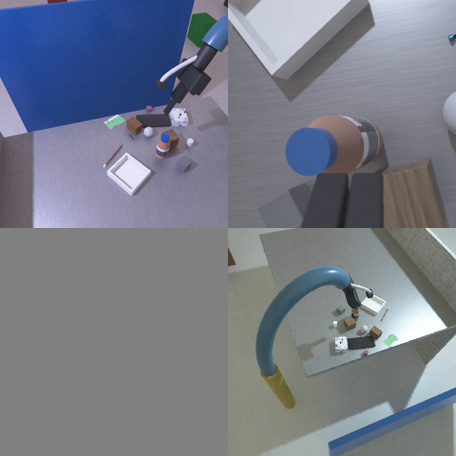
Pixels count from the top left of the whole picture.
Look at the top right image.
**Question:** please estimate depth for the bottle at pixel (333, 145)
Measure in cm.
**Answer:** About 18.5 centimetres

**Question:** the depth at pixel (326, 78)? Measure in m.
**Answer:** About 0.306 metres

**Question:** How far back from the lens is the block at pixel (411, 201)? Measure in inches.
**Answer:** About 8.7 inches

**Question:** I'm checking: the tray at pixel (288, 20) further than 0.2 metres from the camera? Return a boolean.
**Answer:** True

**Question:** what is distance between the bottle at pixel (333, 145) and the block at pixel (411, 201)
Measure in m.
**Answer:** About 0.085 metres

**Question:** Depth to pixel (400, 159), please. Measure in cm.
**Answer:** About 27.7 centimetres

